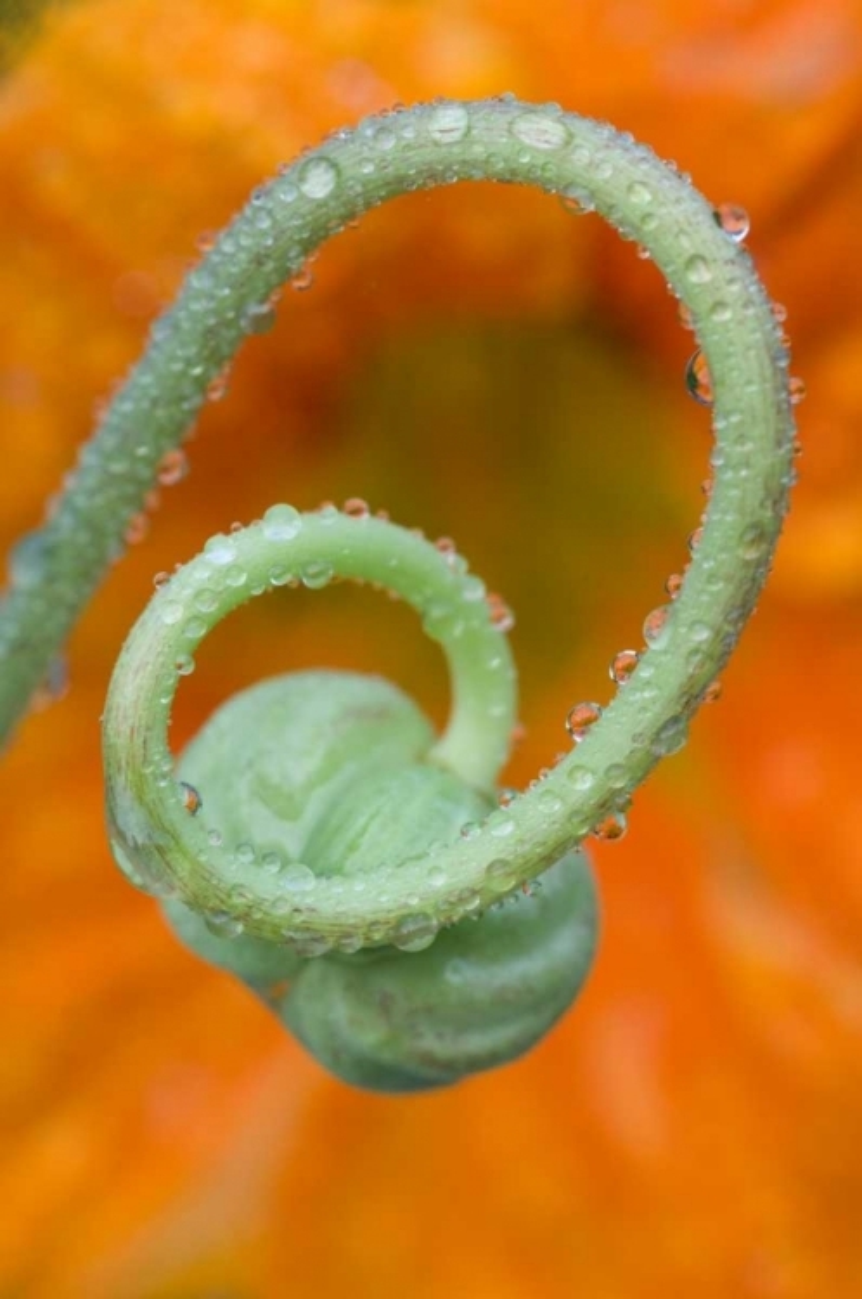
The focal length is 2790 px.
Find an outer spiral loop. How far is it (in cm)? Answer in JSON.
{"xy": [715, 555], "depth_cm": 8.3}
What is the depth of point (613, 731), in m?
0.083
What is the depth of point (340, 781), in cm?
9.3
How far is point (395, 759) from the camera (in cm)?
9.5
